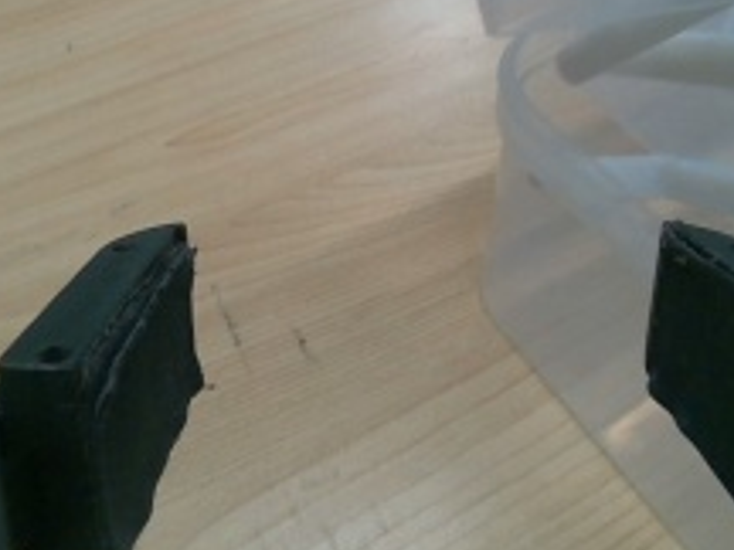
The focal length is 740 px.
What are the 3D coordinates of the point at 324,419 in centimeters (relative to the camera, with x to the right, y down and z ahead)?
(-1.5, 4.9, 25.2)

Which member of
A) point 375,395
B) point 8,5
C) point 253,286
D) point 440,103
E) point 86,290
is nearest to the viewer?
point 86,290

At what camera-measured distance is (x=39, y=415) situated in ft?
0.222

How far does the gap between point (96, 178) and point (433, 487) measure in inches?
7.49

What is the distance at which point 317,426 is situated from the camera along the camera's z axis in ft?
0.822

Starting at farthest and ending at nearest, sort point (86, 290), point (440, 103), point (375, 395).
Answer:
point (440, 103) > point (375, 395) > point (86, 290)

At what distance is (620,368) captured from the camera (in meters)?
0.255

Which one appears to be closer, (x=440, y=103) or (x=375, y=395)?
(x=375, y=395)

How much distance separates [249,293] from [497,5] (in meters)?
0.139

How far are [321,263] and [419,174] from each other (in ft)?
0.202

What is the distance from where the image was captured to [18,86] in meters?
0.343

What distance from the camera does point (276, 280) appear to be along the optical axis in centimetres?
28.4

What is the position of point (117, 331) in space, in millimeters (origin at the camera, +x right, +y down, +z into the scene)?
(-26, 6, 75)

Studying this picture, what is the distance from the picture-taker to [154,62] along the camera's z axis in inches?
13.90

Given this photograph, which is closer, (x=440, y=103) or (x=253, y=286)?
(x=253, y=286)

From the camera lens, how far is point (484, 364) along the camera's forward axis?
0.264 m

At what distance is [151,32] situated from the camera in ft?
1.202

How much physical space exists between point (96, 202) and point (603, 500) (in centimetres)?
22.4

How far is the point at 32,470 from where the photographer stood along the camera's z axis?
6.9 centimetres

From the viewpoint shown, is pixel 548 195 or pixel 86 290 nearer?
pixel 86 290

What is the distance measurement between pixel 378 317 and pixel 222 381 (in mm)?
61

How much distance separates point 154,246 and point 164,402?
0.019 meters

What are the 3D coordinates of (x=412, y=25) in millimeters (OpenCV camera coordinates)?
(23, -128, 371)
